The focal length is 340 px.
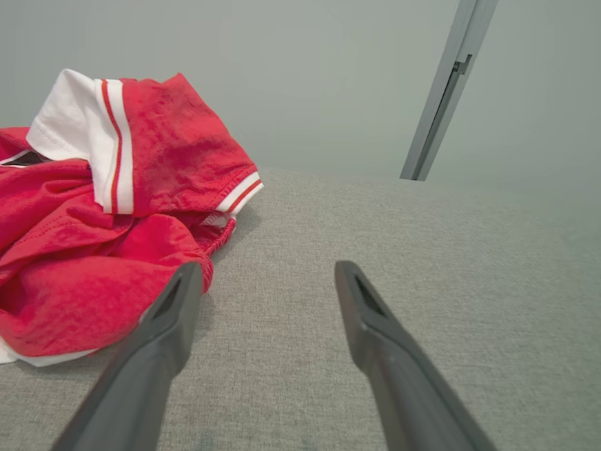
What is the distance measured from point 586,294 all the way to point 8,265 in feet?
1.213

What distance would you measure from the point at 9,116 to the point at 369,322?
673 mm

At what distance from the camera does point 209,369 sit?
0.170 m

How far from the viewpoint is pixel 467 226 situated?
0.970 feet

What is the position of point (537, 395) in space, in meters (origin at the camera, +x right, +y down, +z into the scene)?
(0.126, 0.091, 0.185)

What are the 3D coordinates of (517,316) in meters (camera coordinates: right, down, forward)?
(0.139, 0.058, 0.226)

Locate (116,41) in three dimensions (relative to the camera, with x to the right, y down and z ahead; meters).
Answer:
(-0.258, -0.259, 0.449)

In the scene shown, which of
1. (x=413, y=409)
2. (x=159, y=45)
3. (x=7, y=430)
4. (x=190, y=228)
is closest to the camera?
(x=413, y=409)

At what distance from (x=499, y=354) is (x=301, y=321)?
0.115 m

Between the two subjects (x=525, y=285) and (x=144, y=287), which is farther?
(x=525, y=285)

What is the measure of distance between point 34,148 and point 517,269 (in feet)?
1.130

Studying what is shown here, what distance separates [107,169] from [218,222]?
0.078m

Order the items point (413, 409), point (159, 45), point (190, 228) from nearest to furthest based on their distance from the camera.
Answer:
point (413, 409) → point (190, 228) → point (159, 45)

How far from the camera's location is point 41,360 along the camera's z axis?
147 millimetres

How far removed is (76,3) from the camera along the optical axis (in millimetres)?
415

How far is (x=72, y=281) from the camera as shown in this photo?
0.490 feet

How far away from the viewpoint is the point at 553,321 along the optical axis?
0.747ft

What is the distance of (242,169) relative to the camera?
9.18 inches

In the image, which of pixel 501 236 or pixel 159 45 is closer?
pixel 501 236

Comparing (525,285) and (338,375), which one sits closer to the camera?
(338,375)

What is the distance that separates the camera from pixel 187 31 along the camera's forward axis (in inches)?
17.68

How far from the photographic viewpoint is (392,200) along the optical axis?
0.319 metres

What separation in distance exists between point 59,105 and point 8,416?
0.172m
